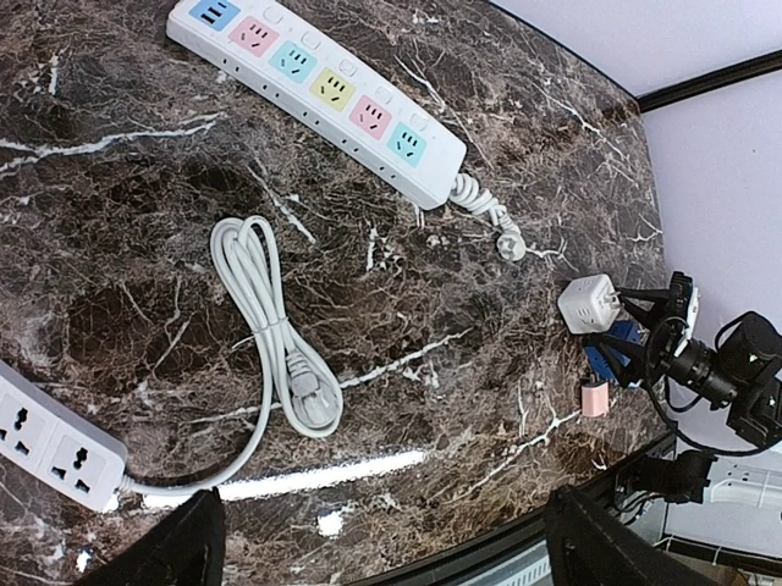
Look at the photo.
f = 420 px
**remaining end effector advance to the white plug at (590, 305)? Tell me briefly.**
That'd be 352 millimeters.

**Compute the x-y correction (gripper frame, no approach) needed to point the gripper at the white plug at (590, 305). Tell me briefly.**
The gripper should go 246 millimeters right and 111 millimeters down.

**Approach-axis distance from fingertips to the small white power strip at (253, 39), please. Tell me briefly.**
That'd be 291 millimeters.

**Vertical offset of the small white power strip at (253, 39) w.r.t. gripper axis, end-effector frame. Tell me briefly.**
Should be 161 millimeters up.

